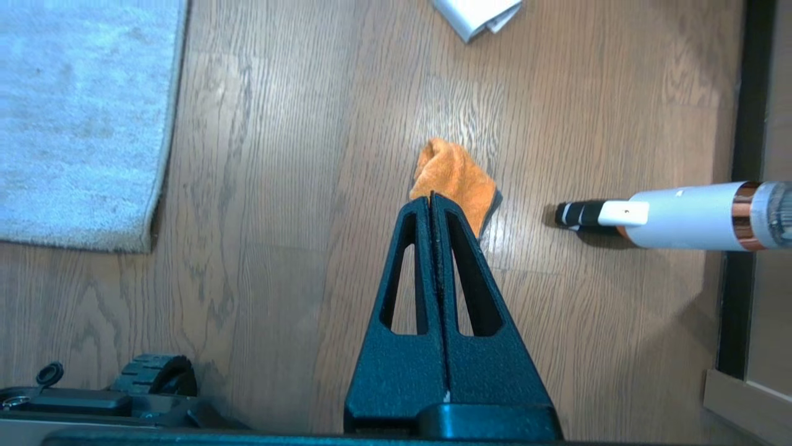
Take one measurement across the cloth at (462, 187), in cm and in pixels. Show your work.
Real size ≈ 13.1 cm
Edge pixels: (417, 162), (493, 205)
Size in pixels = √((493 − 417)² + (205 − 162)²) = 87 px
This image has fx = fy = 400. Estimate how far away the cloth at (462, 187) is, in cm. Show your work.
Distance = focal length × real size ÷ size in pixels = 400 × 13.1 ÷ 87 = 60.2 cm
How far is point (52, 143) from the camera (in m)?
0.620
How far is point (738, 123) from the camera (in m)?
0.622
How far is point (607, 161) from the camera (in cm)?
62.8
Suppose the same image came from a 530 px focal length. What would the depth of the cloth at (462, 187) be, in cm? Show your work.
Distance = focal length × real size ÷ size in pixels = 530 × 13.1 ÷ 87 = 79.8 cm
